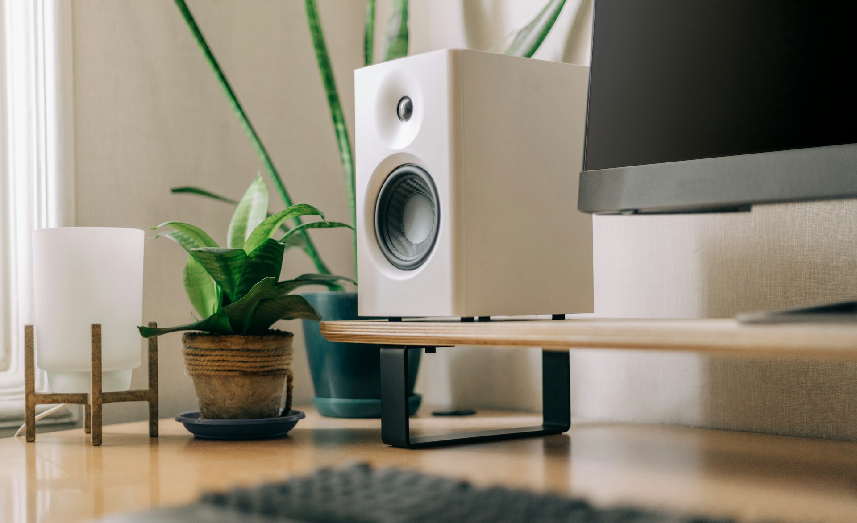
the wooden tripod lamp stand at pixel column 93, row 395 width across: 5 in.
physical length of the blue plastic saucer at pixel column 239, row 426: 4 in.
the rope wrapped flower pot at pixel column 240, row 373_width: 4 in.
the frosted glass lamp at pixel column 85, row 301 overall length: 6 in.
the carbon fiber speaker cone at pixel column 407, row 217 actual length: 4 in.
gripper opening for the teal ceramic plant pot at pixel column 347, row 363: 4 in.
